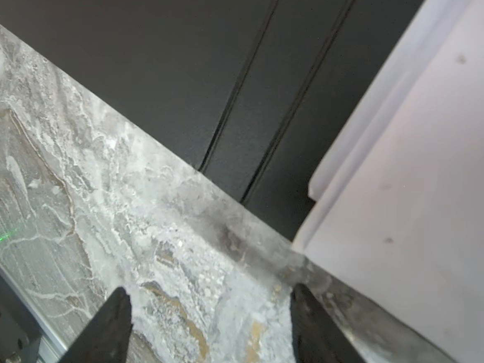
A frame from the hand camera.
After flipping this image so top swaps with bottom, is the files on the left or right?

right

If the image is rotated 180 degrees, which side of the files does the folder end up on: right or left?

right

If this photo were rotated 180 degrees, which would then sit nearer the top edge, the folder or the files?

the files

